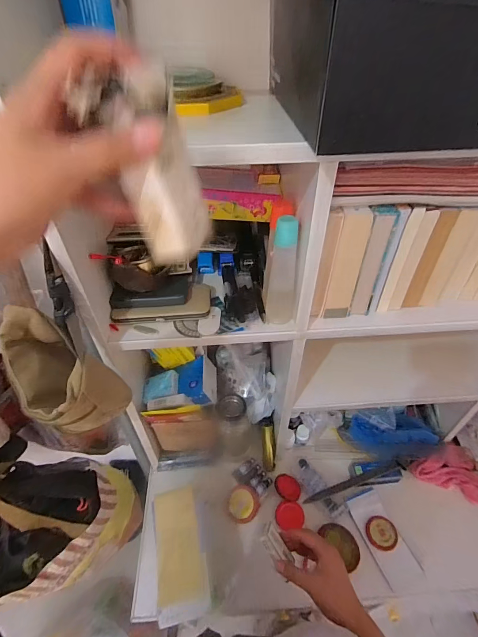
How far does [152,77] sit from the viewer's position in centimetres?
19.4

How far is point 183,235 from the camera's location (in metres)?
0.22

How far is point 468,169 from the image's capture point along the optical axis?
420 mm

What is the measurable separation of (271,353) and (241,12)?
24.20 inches

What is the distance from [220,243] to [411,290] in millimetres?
323

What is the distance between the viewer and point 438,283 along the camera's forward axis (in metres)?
0.52

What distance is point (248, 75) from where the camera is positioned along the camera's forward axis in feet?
1.67

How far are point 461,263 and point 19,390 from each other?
0.67 m

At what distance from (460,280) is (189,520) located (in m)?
0.62

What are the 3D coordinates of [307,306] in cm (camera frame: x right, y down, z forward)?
(9.7, -1.7, 47.0)

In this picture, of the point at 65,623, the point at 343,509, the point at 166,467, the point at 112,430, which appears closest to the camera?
the point at 343,509

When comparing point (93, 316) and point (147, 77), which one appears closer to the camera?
point (147, 77)

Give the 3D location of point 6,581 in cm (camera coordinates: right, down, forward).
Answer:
(-41.3, 46.7, 58.5)

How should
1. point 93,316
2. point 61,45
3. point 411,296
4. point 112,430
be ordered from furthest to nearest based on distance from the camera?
point 112,430 → point 411,296 → point 93,316 → point 61,45

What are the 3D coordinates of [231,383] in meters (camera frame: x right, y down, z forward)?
(-0.016, 0.145, 0.739)

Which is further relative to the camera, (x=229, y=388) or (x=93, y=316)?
(x=229, y=388)

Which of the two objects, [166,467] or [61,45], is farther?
[166,467]

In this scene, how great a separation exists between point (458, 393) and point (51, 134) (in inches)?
30.85

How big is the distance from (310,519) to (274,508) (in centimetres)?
8.1

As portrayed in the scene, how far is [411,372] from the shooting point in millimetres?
714

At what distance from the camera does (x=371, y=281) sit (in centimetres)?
48.7

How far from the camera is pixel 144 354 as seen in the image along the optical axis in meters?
0.70

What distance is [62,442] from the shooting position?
0.85 m
